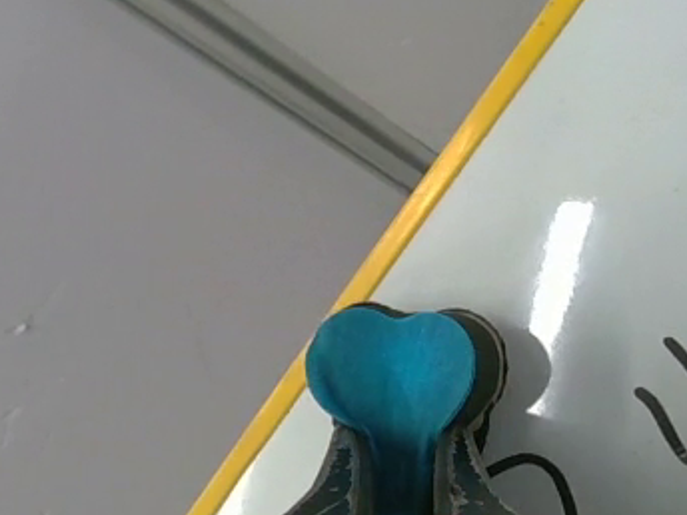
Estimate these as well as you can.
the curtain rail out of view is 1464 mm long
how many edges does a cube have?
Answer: twelve
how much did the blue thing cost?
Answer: can't tell from the photo
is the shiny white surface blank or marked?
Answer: marked
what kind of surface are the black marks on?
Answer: they're on a glossy white board with a yellow edge.
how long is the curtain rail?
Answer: 1464 mm
Could you estimate how far the curved stroke @ (566,490) is from the camera, in centimeters? Answer in a sentence.
Answer: The depth is 14.5 cm.
